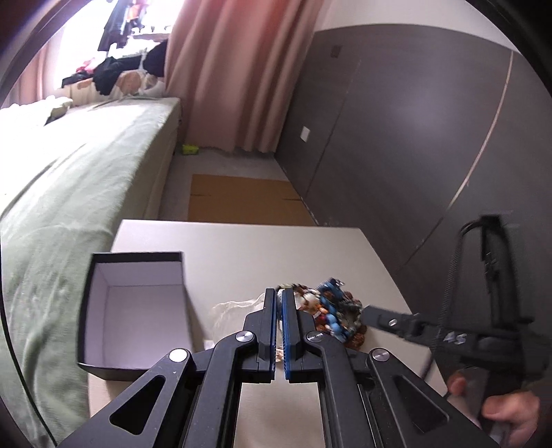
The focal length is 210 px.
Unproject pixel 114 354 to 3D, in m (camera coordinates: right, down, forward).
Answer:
(-0.157, 0.110, 0.135)

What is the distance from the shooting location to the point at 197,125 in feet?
4.16

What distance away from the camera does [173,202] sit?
0.97m

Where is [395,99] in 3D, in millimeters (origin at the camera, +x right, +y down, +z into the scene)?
(451, -537, 589)

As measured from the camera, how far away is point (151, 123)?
2.001 ft

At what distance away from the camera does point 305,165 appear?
1235 millimetres

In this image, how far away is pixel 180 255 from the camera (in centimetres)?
18.6

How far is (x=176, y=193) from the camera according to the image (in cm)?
102.1

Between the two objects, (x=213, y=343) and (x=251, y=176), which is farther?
(x=251, y=176)

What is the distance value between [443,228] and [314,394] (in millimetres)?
588

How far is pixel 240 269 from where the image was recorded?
0.27 meters

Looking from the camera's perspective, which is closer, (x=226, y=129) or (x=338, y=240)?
(x=338, y=240)

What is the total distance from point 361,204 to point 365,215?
53mm

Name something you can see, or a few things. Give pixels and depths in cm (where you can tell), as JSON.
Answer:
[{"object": "bed", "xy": [69, 193]}, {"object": "open black box", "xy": [135, 307], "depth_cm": 18.0}]

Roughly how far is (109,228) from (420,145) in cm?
83.9

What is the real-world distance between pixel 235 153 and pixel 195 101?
54.2 cm

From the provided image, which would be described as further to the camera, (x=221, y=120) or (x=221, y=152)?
(x=221, y=152)

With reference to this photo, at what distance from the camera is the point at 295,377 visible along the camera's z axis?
69 millimetres
